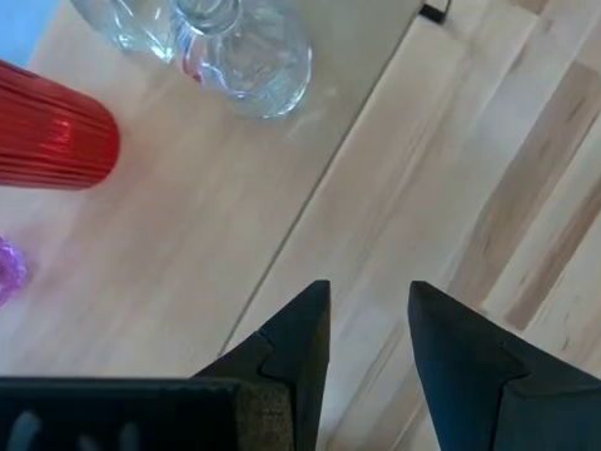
Please tell me the depth of the spot at pixel [49, 335] as seen from the camera. Use mm. 268 millimetres
How far away from the viewer does the spot at pixel [425, 112] sit (mm)? 360 millimetres
What distance is there between the spot at pixel [306, 105] and the spot at pixel [119, 78] (mm)? 116 millimetres
How far from the spot at pixel [168, 271] is the spot at pixel [425, 112] (mm)? 256 millimetres
How far away from the viewer does the spot at pixel [323, 214] sit (mm)? 380 millimetres
Work out how far the spot at pixel [168, 271] is from the camera's viewpoint. Use mm. 252 millimetres
Please report the distance between the lens and the spot at pixel [306, 105]. Use mm. 234 millimetres
